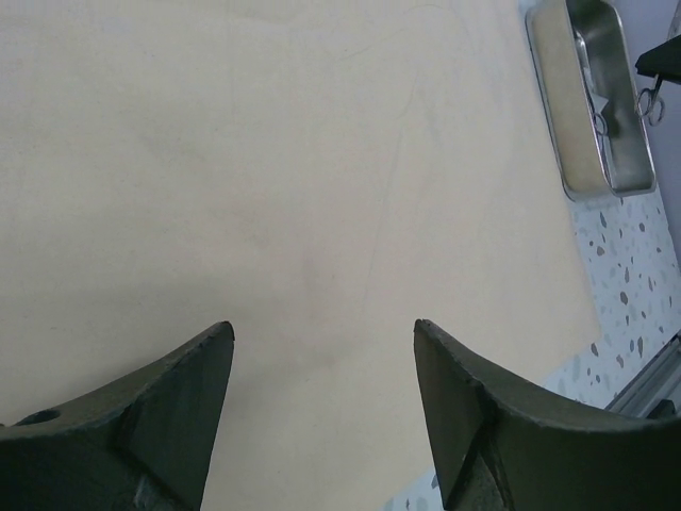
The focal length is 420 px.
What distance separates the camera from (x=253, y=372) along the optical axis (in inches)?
8.40

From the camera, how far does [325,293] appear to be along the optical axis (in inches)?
9.68

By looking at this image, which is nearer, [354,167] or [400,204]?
[354,167]

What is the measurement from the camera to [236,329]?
21.1 cm

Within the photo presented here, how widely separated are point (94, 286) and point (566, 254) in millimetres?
416

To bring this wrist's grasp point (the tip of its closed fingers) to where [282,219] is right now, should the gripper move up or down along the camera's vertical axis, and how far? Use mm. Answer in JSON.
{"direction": "up", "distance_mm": 47}

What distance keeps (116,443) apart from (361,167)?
0.232m

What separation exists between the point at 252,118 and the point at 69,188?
101 millimetres

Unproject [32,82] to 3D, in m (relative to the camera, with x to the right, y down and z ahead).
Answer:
(-0.135, -0.075, 0.175)

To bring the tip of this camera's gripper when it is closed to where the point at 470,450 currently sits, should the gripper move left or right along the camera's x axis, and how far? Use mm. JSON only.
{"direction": "right", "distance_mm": 34}

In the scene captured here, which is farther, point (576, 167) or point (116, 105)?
point (576, 167)

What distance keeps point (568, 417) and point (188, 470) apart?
0.088 meters

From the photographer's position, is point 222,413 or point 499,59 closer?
point 222,413

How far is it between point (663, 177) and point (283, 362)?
2.279 ft

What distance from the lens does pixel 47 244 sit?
0.557 ft

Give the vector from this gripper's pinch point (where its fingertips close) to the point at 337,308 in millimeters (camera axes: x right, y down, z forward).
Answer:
(2, 5, 101)

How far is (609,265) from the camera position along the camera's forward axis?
49.2 cm

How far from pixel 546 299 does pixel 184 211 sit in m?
0.332

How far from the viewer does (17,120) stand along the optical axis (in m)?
0.170

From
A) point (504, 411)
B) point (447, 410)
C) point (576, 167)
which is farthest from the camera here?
point (576, 167)

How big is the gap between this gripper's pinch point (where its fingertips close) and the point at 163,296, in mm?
90

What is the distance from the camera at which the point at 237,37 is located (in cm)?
23.7

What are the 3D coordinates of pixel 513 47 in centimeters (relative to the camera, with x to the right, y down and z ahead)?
(17.2, -21.9, 42.4)

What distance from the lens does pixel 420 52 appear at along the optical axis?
33.3cm

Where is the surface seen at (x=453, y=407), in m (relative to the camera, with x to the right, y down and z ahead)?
(0.025, 0.035, 0.099)

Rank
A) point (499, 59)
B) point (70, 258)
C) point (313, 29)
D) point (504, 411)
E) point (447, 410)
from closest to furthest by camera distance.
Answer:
point (504, 411) → point (447, 410) → point (70, 258) → point (313, 29) → point (499, 59)

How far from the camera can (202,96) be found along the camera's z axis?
219 mm
